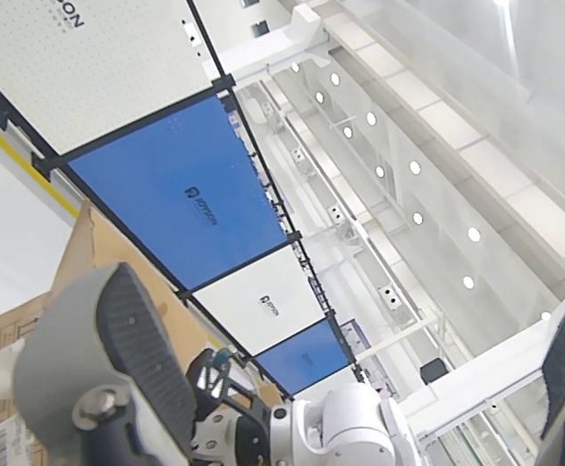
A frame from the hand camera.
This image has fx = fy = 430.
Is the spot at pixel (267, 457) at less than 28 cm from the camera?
no

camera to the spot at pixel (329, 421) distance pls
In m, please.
0.439 m

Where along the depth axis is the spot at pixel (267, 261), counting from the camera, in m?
3.806 m

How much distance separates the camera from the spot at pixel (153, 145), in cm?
274.8 cm

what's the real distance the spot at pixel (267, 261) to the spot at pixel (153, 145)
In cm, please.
145.4 cm

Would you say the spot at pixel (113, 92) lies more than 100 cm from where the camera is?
yes

